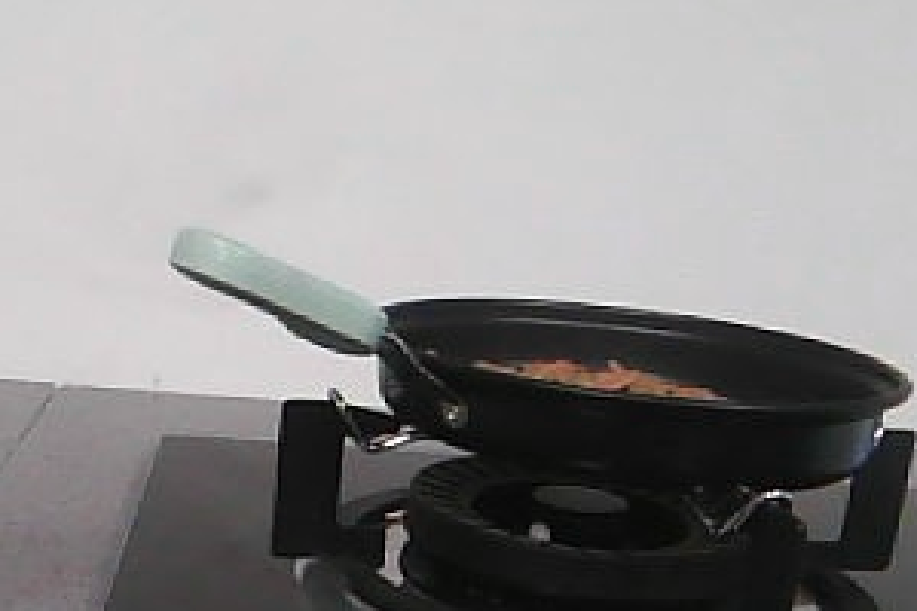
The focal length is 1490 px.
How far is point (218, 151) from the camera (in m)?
0.723
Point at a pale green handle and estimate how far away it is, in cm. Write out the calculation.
Location: (279, 291)
Endpoints: (174, 239), (379, 341)
Size in the image = √((379 − 174)² + (341 − 239)²) = 229 px
Real size ≈ 6.1 cm
Depth = focal length × real size ÷ size in the image = 1490 × 6.1 ÷ 229 = 39.7 cm
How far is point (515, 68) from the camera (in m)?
0.712
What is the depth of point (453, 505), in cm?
45.5
